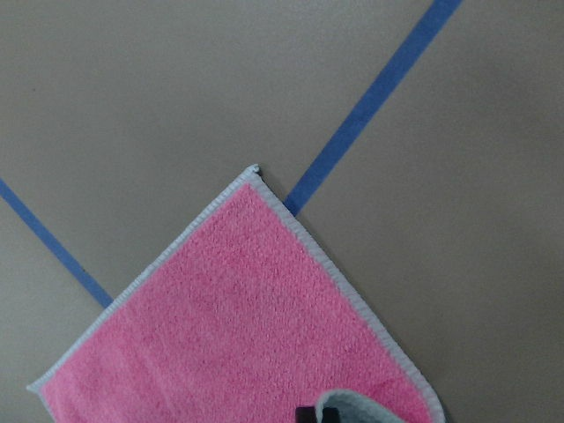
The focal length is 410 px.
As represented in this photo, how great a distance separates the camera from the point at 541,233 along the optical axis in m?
0.174

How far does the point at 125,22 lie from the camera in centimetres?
24.2

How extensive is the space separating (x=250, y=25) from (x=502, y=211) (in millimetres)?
153

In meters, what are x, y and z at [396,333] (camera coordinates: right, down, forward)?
(0.056, 0.060, 0.200)

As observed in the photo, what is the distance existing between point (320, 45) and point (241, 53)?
0.141 feet

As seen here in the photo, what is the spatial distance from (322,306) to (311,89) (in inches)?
4.34

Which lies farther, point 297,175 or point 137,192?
point 137,192

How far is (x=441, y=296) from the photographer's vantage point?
191mm

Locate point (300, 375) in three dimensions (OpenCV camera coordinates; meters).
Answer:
(0.010, 0.088, 0.218)

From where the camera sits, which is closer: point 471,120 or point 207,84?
point 471,120

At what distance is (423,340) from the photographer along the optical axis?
19.5 cm

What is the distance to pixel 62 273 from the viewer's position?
0.911ft

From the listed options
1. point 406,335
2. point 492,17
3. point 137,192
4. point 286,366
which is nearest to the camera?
point 492,17

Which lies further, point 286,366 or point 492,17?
point 286,366

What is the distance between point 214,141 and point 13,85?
0.163 metres

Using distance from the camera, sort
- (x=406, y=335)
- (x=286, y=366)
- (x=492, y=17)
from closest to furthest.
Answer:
1. (x=492, y=17)
2. (x=406, y=335)
3. (x=286, y=366)

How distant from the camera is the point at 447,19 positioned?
18.0 cm

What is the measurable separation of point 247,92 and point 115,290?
0.493ft

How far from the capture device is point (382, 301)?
20.1 cm

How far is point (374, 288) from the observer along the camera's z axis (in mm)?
202

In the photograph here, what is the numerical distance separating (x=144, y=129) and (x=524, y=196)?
0.664 ft

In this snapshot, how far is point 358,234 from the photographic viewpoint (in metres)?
0.202

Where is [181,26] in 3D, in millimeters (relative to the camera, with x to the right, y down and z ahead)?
(-56, -103, 228)
